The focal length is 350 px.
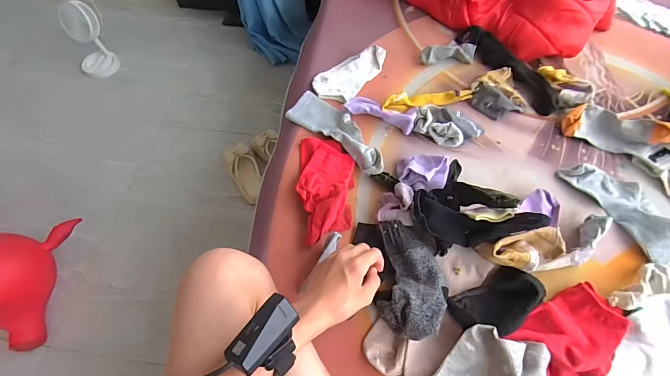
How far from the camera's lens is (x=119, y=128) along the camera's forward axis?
4.898ft

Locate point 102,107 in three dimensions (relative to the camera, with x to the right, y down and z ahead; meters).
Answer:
(-0.954, -0.330, 1.438)

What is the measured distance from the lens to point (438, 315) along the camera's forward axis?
1.483ft

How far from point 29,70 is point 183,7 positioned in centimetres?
65.8

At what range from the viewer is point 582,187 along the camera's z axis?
59.8cm

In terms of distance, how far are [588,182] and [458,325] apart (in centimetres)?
35.4

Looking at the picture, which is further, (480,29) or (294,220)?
(480,29)

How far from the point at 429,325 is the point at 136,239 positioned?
3.093 feet

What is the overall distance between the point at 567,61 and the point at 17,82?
1.83 m

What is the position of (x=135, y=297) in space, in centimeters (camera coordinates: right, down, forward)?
(-58.3, 31.9, 102.6)

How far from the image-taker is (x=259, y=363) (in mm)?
314

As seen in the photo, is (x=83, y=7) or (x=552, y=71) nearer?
(x=552, y=71)

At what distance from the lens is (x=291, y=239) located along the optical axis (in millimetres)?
571

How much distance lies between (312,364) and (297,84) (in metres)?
0.58

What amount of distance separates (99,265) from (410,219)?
99.0 centimetres

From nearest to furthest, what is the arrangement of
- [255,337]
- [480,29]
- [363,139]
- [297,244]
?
[255,337], [297,244], [363,139], [480,29]

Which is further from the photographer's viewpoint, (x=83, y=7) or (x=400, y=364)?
(x=83, y=7)

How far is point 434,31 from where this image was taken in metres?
0.80

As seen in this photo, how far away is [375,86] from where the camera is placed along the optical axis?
28.74 inches

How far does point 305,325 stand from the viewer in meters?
0.38

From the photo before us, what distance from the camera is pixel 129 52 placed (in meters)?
1.50

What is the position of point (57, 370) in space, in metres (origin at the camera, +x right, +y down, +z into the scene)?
(-0.712, 0.470, 0.900)

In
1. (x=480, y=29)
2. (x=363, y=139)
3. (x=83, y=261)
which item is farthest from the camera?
(x=83, y=261)
